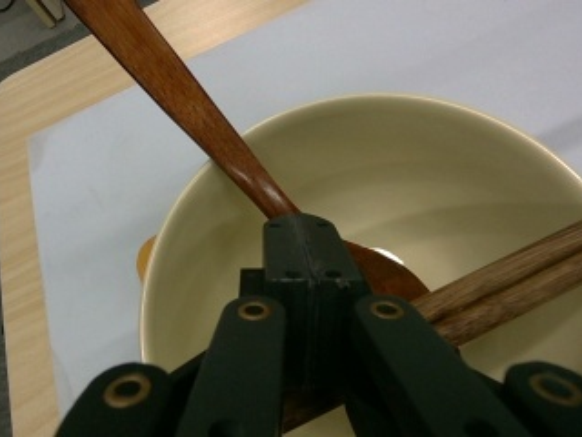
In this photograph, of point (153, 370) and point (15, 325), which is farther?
point (15, 325)

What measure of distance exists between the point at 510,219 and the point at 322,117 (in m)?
0.064

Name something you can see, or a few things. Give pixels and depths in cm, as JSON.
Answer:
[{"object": "breakable bowl", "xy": [441, 155], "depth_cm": 12.7}, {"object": "wooden spoon", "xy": [179, 90], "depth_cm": 11.4}]

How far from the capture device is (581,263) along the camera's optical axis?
9.6 cm

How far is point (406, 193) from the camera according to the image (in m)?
0.144

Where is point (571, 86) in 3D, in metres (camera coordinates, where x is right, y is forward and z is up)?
(0.128, 0.189, 0.060)

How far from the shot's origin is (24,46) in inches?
51.82

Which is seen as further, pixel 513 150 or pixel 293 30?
pixel 293 30

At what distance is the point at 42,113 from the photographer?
0.879ft

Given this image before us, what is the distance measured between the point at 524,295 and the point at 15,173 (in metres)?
0.291

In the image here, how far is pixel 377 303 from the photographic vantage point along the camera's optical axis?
74 millimetres

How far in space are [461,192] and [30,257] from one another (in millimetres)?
233

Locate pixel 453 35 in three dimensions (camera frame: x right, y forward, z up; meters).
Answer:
(0.084, 0.211, 0.095)

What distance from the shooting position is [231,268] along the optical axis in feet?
0.461

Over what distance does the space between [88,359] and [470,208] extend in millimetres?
172

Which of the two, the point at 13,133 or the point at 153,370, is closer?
the point at 153,370

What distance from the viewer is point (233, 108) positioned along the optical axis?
0.709ft

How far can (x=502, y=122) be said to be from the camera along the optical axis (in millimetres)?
110
